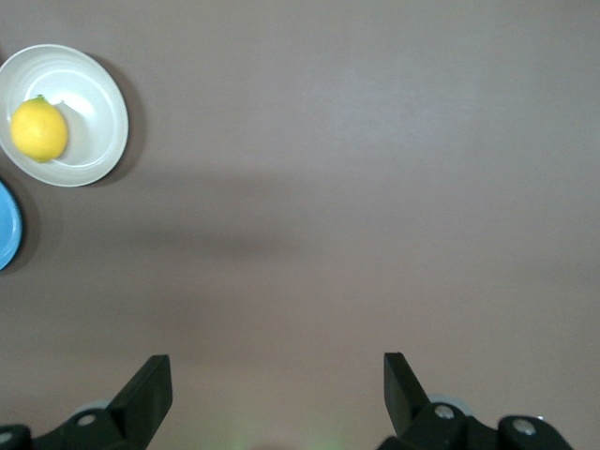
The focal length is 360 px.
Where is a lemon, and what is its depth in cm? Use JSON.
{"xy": [39, 128], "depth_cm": 48.7}
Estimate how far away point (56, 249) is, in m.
0.589
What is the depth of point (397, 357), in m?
0.143
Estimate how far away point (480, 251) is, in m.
0.573
